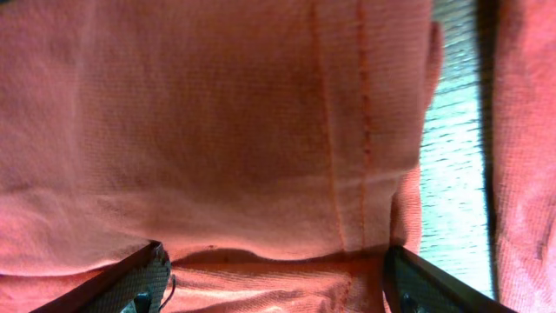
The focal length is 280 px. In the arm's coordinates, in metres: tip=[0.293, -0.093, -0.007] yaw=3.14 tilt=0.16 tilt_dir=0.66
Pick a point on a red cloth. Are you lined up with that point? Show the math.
Red cloth: at (526, 49)
Where the gripper would land: (275, 256)
Offset right in the picture: about 0.050 m
Offset up in the picture: about 0.068 m
Picture right, in the arm's axes = (cos(yaw), sin(yaw)) = (cos(3.14), sin(3.14)) = (-1.000, 0.002)
Picture up, in the arm's axes = (-sin(yaw), cos(yaw)) = (-0.002, -1.000)
Move = offset right * picture right + offset up * picture up = 0.050 * (-1.000, 0.002) + 0.068 * (-0.002, -1.000) = (-0.050, -0.068) m
Target = tip + move = (0.293, -0.093) + (-0.050, -0.068) = (0.243, -0.161) m
Length of the move = sqrt((-0.050)^2 + (-0.068)^2) = 0.084 m
Lined up (within 0.02 m)? 0.084 >= 0.02, so no
